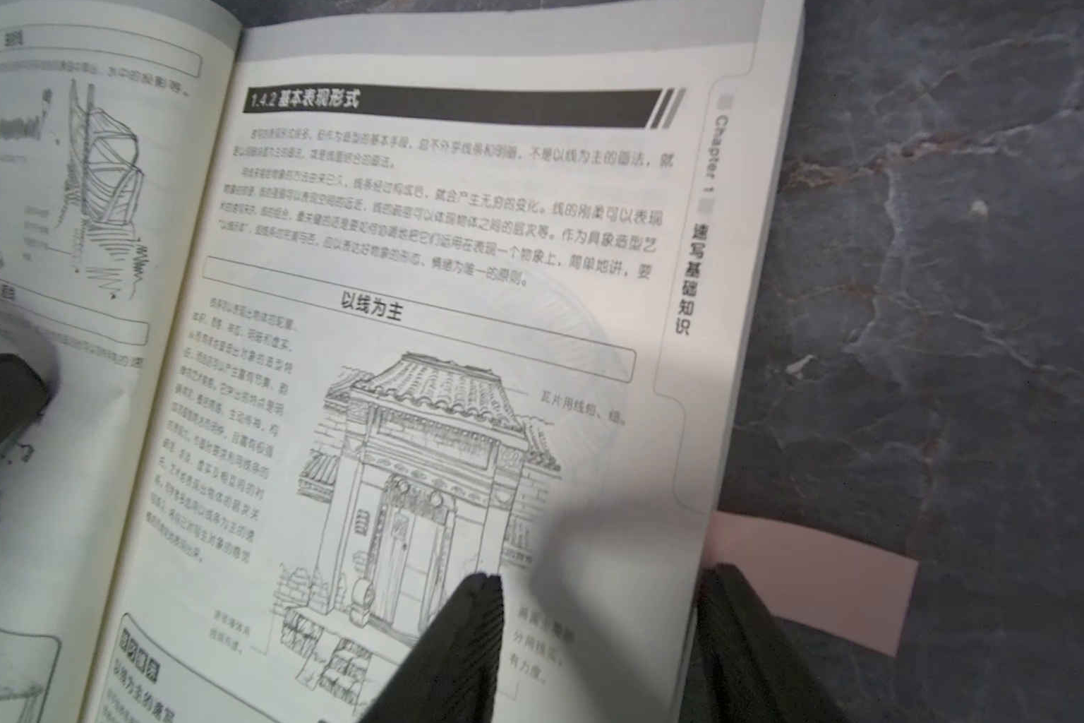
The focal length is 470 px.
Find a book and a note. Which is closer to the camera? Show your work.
Book: pixel (447, 260), depth ≈ 12.4 cm
Note: pixel (823, 581), depth ≈ 10.2 cm
Comparison: 10.2 < 12.4
Closer to the camera: note
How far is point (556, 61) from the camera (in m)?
0.120
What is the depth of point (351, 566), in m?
0.125
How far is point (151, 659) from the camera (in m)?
0.143
